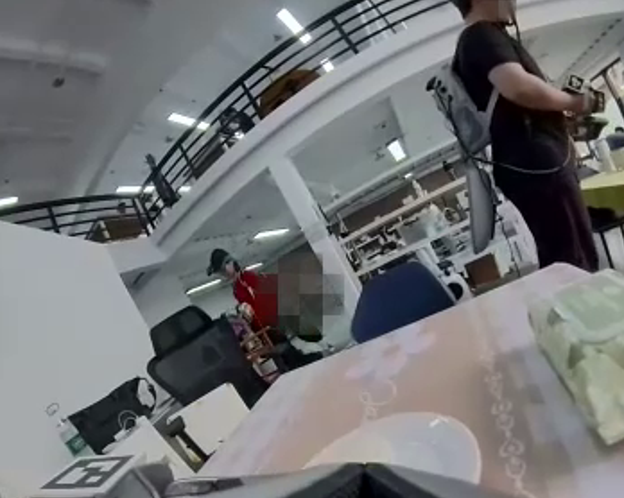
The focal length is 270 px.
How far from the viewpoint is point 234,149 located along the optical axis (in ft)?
10.923

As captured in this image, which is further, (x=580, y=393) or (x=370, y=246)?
(x=370, y=246)

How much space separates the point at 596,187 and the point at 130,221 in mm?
5203

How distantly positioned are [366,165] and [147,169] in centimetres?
344.0

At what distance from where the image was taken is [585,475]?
2.78 inches

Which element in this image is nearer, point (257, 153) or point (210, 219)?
point (257, 153)

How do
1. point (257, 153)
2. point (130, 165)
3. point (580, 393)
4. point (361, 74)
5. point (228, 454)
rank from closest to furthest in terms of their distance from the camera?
point (580, 393)
point (228, 454)
point (361, 74)
point (257, 153)
point (130, 165)

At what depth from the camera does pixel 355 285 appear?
9.790ft

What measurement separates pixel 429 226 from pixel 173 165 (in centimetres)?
353.9

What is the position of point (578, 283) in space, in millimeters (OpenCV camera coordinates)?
(235, 15, 173)

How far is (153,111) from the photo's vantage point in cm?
396.6

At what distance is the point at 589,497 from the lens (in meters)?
0.058

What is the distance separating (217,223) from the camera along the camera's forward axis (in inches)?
159.47

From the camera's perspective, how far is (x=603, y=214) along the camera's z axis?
3.364ft

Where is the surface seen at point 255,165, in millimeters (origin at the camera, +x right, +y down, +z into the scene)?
(-662, -980, 3296)

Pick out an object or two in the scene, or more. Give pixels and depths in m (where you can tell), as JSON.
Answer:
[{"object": "person", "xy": [520, 99]}, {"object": "plate", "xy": [409, 445], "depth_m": 0.182}]

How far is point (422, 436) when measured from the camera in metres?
0.184

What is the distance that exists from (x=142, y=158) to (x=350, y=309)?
4.066 m
